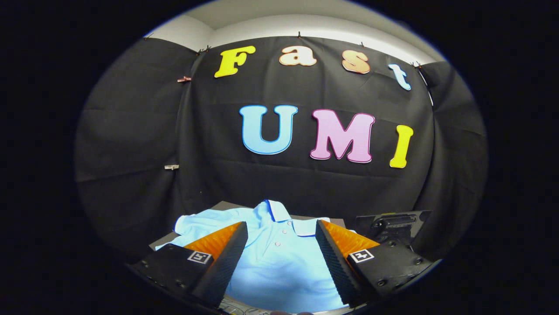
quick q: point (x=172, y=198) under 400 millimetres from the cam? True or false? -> False.
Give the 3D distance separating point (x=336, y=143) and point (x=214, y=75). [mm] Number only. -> 1032
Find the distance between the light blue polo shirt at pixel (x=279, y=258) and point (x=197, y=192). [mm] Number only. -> 1010
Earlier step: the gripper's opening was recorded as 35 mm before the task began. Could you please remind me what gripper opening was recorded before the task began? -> 35 mm
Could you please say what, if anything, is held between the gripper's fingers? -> Nothing is gripped.
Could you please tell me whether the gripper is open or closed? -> It is open.
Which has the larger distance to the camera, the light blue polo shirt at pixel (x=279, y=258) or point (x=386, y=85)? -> point (x=386, y=85)
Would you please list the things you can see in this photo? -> I can see a light blue collared shirt, two black and orange gripper fingers with square markers, a black curtain, and colourful letters spelling "Fast UMI".
